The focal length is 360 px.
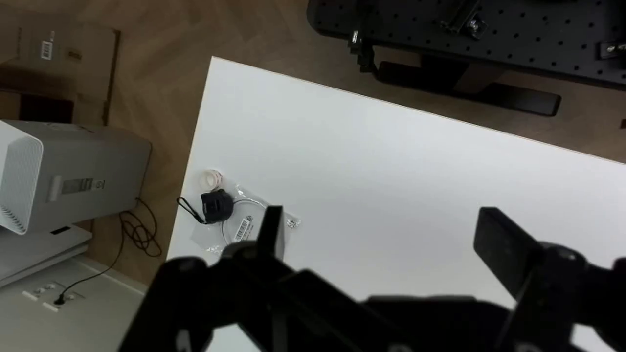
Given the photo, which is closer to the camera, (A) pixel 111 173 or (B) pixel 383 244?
(B) pixel 383 244

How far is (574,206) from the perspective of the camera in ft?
1.896

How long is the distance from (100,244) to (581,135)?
2.181 meters

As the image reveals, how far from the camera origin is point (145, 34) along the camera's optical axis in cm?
167.8

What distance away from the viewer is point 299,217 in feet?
2.301

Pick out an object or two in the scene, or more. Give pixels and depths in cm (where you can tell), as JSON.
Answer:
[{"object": "white roll", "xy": [218, 180], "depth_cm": 74.0}, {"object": "white table", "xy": [367, 161], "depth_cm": 65.8}, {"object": "bagged white cable", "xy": [247, 222]}]

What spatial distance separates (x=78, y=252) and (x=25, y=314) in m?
0.464

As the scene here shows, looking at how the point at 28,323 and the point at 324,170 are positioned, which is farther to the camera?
the point at 28,323

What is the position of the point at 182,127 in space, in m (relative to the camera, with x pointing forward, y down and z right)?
(1.667, -0.233, -0.620)

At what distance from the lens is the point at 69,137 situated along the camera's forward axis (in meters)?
1.340

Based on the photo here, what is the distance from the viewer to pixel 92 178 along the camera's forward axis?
1.439 m

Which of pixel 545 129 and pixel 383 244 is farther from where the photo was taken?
pixel 545 129

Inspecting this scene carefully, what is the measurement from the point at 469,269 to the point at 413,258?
9.5 cm

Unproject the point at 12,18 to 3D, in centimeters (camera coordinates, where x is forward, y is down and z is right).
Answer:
(183.2, -81.3, -154.7)

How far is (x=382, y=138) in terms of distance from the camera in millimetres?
647

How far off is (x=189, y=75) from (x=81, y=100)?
60.1cm

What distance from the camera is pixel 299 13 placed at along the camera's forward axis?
147.7cm

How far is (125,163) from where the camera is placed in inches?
62.82
